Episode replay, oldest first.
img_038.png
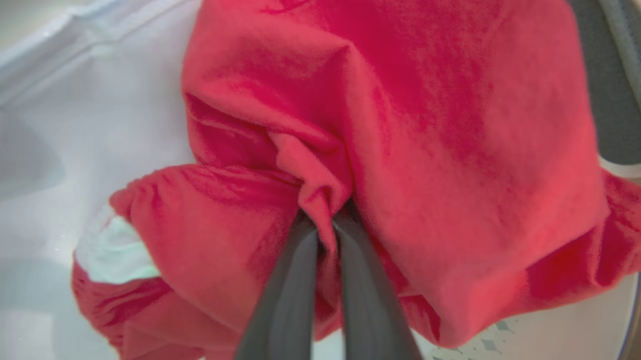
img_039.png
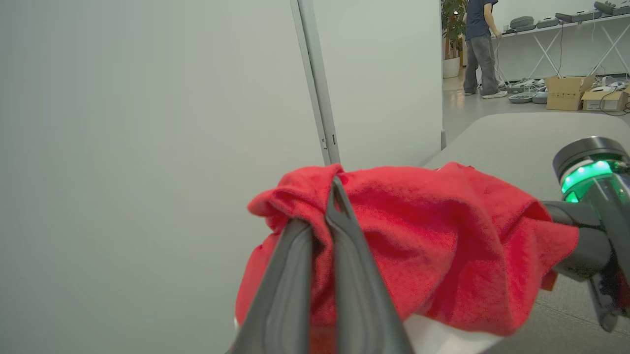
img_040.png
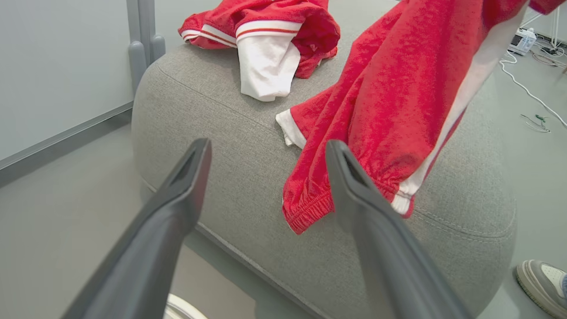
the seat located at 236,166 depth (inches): 14.1
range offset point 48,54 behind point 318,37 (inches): 3.7
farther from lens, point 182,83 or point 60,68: point 60,68
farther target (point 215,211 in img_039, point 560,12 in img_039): point 560,12 in img_039
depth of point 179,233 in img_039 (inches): 20.0
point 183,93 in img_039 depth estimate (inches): 18.7
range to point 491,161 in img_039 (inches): 27.4
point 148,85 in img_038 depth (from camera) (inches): 3.7
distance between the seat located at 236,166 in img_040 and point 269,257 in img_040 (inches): 5.7
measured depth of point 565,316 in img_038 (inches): 4.3
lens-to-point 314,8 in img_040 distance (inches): 13.0
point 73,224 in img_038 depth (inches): 4.0
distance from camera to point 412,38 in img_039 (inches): 42.0
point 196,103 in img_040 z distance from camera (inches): 14.5
